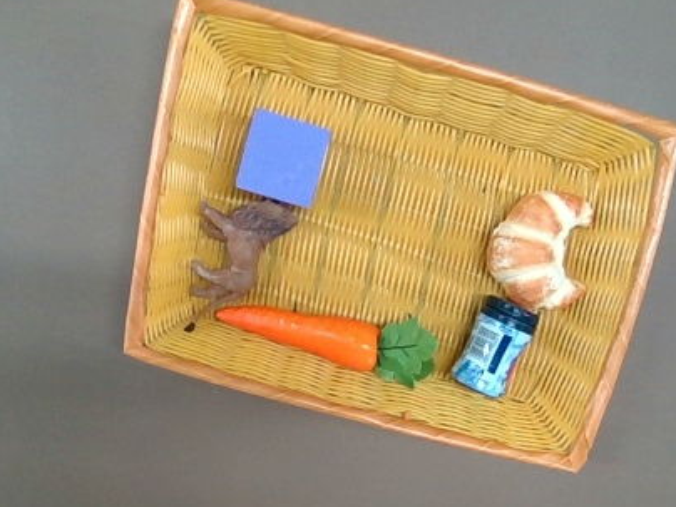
Prompt: The blue can: how wide?
A) 4.2 centimeters
B) 9.1 centimeters
Response: A) 4.2 centimeters

Prompt: How wide is the yellow basket from the gripper's point of view?
A) 39.0 centimeters
B) 73.1 centimeters
Response: A) 39.0 centimeters

Prompt: Actual length of the blue can, please.
A) 14.6 centimeters
B) 7.6 centimeters
C) 28.1 centimeters
D) 3.9 centimeters
Response: B) 7.6 centimeters

Prompt: camera to the blue can distance pls
A) 52.9 centimeters
B) 107.2 centimeters
Response: A) 52.9 centimeters

